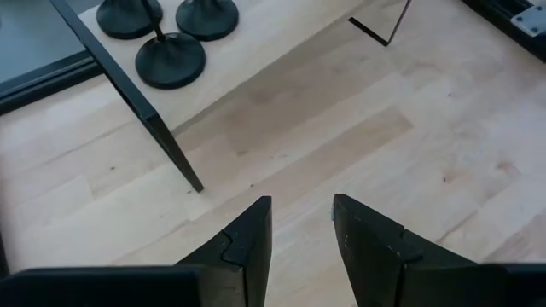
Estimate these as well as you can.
Identify the one closer to the camera: pixel (x=129, y=56) or pixel (x=391, y=160).
pixel (x=129, y=56)
Pixel (x=307, y=288) is less than 0.41 m from camera, true? Yes or no?
yes
Estimate, in the real 3D scene, the distance from pixel (x=129, y=56) to pixel (x=363, y=212).
roughly 0.292 m
Is pixel (x=26, y=196) in excess of 0.2 m from the lens? Yes or no?
yes
